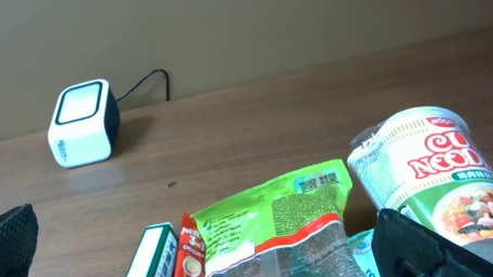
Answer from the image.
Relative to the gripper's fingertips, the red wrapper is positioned 1.3 cm left, 18.0 cm down and 12.8 cm forward.
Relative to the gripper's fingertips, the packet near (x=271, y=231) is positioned 5.0 cm right, 13.4 cm down and 12.9 cm forward.
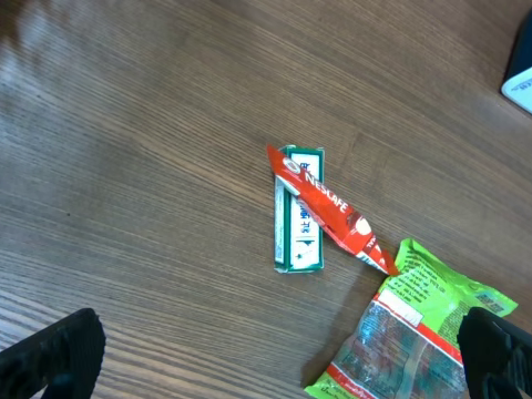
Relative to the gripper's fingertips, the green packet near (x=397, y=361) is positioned 10.0 cm right, 19.3 cm down and 14.9 cm forward.
